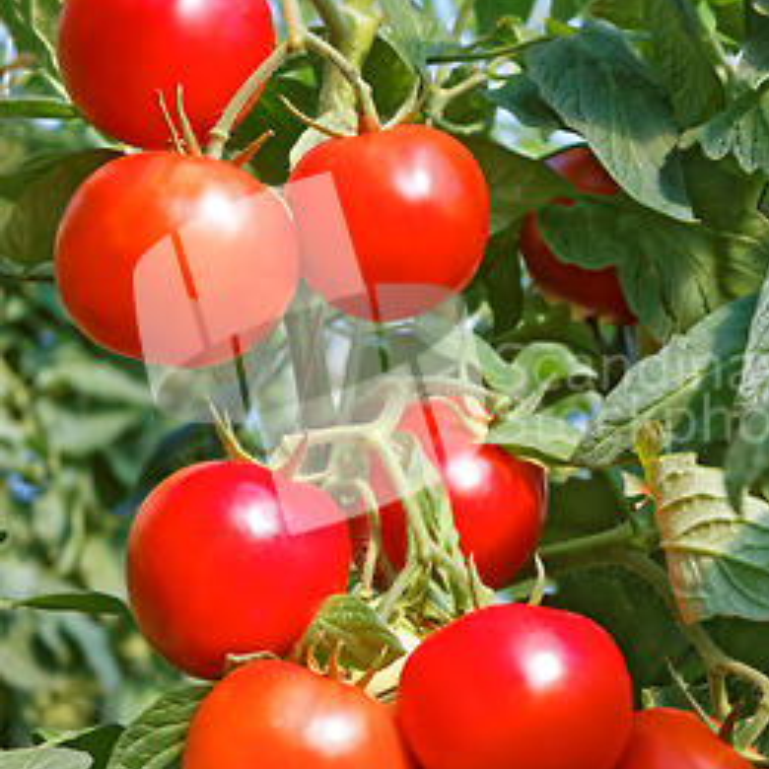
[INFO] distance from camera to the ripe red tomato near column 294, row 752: 55.4cm
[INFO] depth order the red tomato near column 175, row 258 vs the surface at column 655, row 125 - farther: The surface at column 655, row 125
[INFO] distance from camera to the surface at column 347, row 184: 58.4cm
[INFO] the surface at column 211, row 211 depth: 55.8cm
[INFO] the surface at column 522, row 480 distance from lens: 63.7cm
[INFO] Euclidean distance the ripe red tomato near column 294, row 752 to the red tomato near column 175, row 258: 14.4cm
